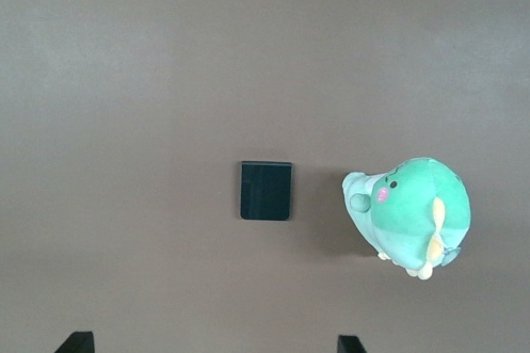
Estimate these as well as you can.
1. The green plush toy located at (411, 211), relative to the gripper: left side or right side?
right
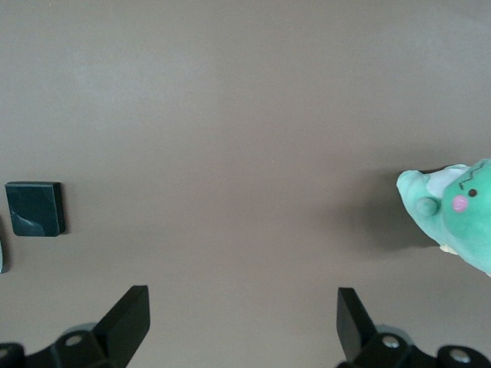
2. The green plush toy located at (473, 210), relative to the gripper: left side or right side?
right
